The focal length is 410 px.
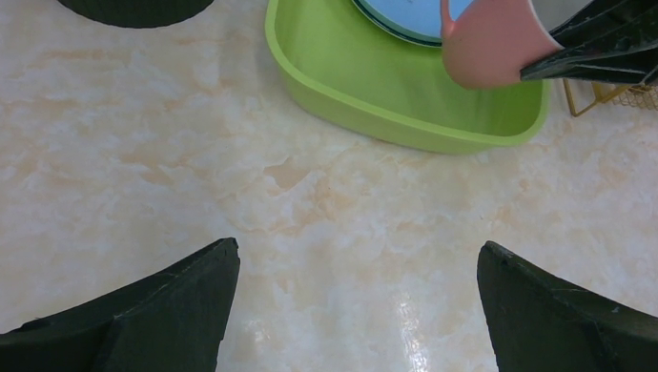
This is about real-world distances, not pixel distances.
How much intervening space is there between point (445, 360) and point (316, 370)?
0.388ft

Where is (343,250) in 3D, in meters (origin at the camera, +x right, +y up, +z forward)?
(0.014, -0.059, 0.378)

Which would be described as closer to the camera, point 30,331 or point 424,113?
point 30,331

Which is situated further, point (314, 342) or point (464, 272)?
point (464, 272)

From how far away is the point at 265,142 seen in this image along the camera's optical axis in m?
0.40

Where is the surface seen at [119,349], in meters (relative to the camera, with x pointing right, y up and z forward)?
(-0.039, -0.031, 0.078)

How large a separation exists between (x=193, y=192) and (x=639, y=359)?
35.2 cm

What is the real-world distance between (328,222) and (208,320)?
26.4cm

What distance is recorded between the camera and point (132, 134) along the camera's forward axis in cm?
37.6

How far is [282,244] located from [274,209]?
3.4 cm

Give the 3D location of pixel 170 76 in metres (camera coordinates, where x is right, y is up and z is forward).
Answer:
(-0.151, 0.104, 0.404)

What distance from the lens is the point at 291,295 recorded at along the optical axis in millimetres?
354

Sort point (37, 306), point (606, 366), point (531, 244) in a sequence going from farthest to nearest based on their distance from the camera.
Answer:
1. point (531, 244)
2. point (37, 306)
3. point (606, 366)

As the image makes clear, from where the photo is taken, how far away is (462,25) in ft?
1.06

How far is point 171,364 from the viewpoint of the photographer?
98 mm

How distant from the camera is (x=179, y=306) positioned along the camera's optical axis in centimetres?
10.2

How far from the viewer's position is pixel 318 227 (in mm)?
380

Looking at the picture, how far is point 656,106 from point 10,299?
735 mm

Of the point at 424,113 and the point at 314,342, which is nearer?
the point at 314,342

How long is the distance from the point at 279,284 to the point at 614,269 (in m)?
0.36

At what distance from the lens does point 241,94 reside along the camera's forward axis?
1.353 ft

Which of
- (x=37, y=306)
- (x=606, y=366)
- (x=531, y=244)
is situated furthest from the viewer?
(x=531, y=244)

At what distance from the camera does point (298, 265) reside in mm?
364
